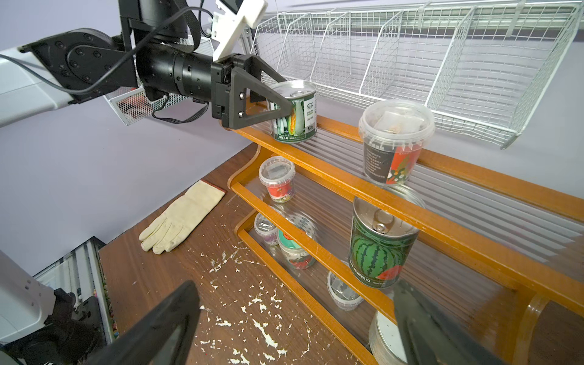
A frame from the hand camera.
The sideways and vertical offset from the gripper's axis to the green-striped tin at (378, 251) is 0.09 metres to the right and 0.08 metres down.
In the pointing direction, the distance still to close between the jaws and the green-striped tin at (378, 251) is 0.11 metres.
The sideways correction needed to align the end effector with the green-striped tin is 0.09 metres to the right.
